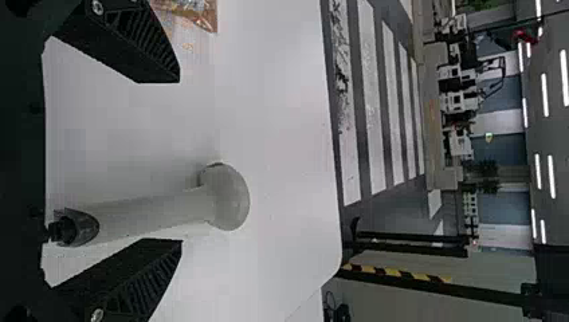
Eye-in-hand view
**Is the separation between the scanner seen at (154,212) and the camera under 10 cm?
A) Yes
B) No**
B

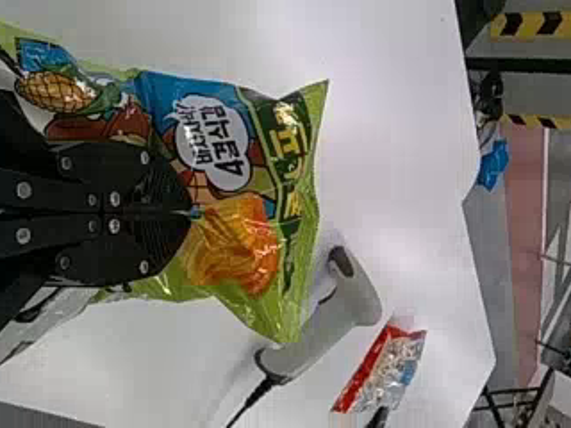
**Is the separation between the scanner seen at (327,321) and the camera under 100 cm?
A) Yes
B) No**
A

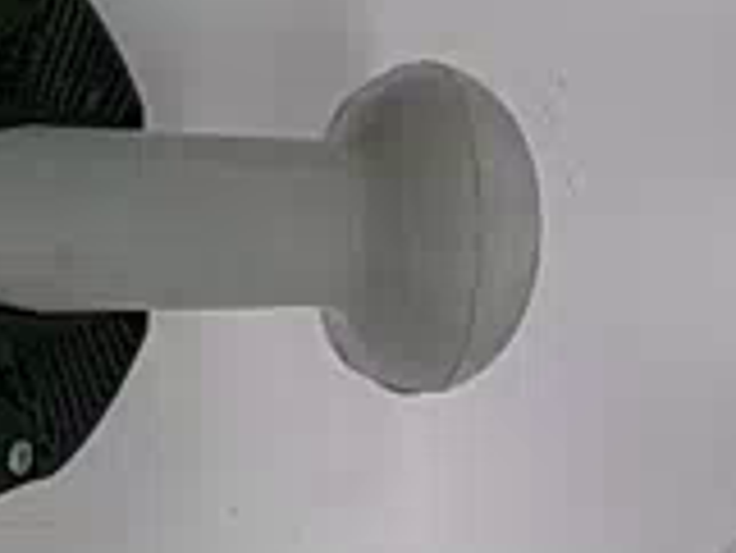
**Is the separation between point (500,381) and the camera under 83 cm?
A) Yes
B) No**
A

